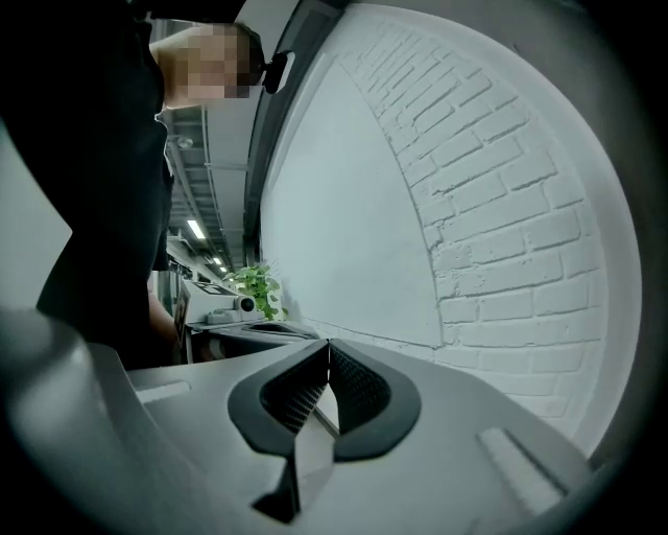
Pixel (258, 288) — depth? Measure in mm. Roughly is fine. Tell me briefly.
Somewhere near 1190 mm.

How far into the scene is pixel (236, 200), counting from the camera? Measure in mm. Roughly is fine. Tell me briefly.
Maybe 2095 mm.

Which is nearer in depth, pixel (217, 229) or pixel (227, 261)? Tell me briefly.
That's pixel (217, 229).

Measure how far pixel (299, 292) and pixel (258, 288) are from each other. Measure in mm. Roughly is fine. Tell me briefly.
roughly 349 mm

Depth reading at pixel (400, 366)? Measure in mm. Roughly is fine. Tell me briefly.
65 mm or so.

